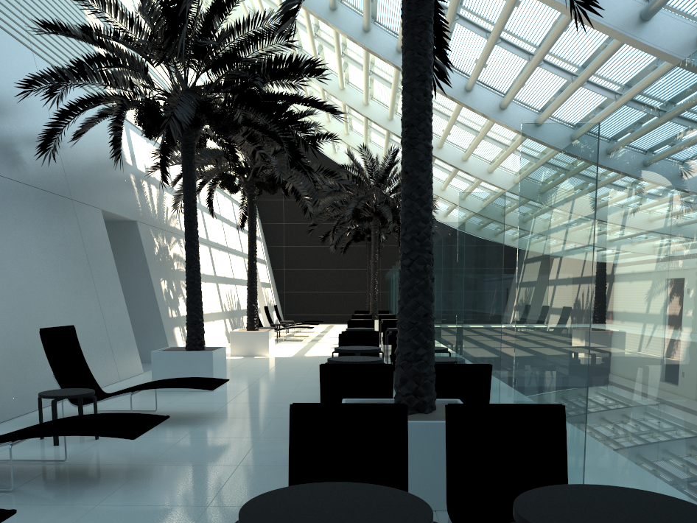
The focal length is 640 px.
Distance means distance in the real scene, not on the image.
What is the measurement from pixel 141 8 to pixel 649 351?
35.0ft

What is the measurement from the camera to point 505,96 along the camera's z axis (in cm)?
1616

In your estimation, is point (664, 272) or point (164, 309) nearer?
point (664, 272)

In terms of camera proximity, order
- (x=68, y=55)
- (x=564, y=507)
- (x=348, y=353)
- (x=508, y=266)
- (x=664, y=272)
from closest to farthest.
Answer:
1. (x=564, y=507)
2. (x=664, y=272)
3. (x=508, y=266)
4. (x=348, y=353)
5. (x=68, y=55)

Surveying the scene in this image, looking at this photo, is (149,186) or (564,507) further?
(149,186)

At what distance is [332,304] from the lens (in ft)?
116

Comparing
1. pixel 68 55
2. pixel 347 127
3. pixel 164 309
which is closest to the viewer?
pixel 68 55

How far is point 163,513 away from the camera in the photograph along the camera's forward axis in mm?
4268

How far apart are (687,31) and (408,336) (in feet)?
27.6

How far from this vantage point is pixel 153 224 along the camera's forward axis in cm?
1596

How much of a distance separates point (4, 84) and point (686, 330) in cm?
1034

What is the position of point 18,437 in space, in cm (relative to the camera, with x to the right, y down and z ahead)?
(-255, 135, 479)

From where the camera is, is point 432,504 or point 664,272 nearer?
point 664,272

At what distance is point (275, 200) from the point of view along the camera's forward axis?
35.7 m

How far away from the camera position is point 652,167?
3.59m

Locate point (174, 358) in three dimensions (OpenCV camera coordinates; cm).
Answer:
(-279, 154, 1014)

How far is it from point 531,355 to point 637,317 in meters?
0.89

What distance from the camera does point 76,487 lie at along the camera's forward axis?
193 inches

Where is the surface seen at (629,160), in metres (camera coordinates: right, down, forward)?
(1.63, -0.57, 3.90)

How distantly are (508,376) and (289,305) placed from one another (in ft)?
95.2

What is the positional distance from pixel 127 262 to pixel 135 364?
3236 millimetres

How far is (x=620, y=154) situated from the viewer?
405 cm

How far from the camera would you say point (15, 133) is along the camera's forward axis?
10.2m
